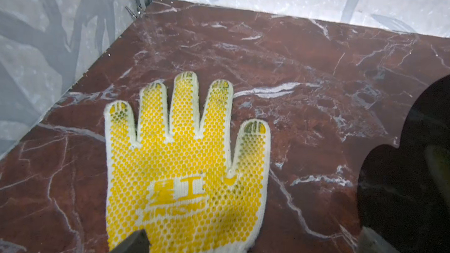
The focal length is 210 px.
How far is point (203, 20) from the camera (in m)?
0.340
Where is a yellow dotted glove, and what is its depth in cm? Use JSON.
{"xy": [181, 193], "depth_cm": 16.5}
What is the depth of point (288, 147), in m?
0.205
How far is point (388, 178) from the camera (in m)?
0.192
